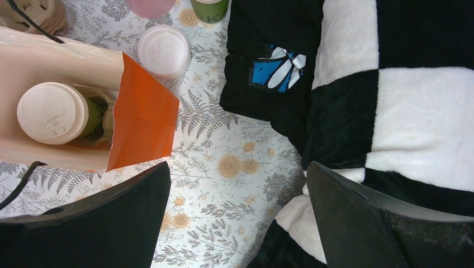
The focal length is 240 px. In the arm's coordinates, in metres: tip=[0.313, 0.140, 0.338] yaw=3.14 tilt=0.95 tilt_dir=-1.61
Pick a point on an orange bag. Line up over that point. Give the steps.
Orange bag: at (38, 61)
Where the gripper would land: (231, 157)
Gap right in the image ~ -0.258 m
Gap up in the image ~ 0.133 m
Image right, in the arm's axes = (cos(yaw), sin(yaw)) = (cos(3.14), sin(3.14)) = (-1.000, 0.002)
Image up, in the arm's axes = (-sin(yaw), cos(yaw)) = (-0.002, -1.000)
Move = gap right * image right + gap up * image up = -0.258 * (-1.000, 0.002) + 0.133 * (-0.002, -1.000) = (0.258, -0.134) m
Target = tip + move = (0.313, 0.140) + (0.258, -0.134) = (0.571, 0.006) m
Distance to move = sqrt(0.258**2 + (-0.134)**2) = 0.291 m
Lined up before moving (within 0.02 m)? 0.291 >= 0.02, so no
